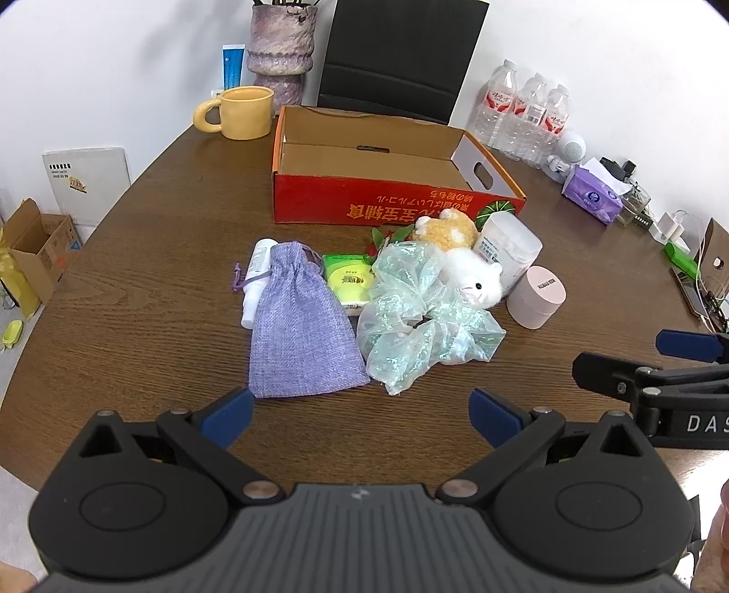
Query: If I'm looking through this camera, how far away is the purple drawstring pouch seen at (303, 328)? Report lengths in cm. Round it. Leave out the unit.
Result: 29
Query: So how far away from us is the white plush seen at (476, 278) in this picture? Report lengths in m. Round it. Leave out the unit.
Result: 0.33
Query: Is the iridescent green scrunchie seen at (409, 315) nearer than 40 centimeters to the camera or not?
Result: Yes.
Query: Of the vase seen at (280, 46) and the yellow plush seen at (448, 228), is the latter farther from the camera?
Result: No.
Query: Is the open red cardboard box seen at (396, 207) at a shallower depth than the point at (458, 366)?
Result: No.
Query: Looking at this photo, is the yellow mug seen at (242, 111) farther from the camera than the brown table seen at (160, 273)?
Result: Yes.
